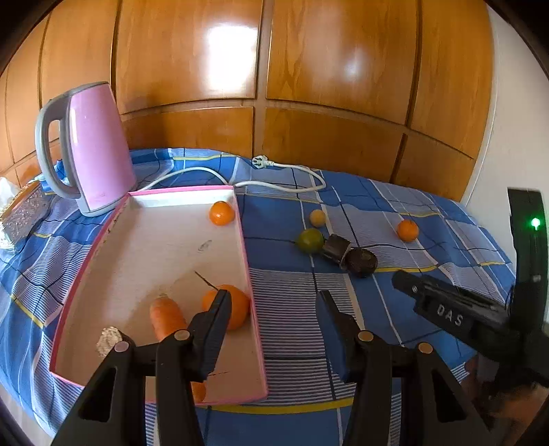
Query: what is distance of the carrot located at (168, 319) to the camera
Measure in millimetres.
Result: 143 millimetres
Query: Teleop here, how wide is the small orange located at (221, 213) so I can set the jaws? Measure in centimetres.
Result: 4 centimetres
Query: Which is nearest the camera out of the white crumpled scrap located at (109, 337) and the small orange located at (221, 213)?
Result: The white crumpled scrap
